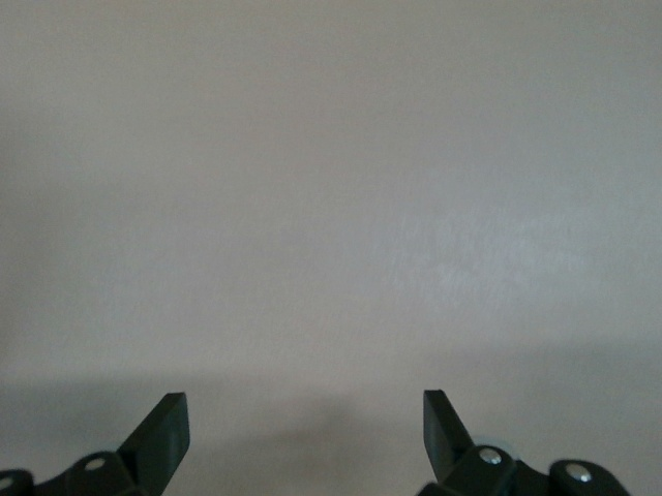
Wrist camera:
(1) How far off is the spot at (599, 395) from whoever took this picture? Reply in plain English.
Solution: Somewhere near 242 mm.
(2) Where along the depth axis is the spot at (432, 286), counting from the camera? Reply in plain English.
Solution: Somewhere near 250 mm.
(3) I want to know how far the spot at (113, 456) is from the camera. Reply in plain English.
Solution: Approximately 106 mm.
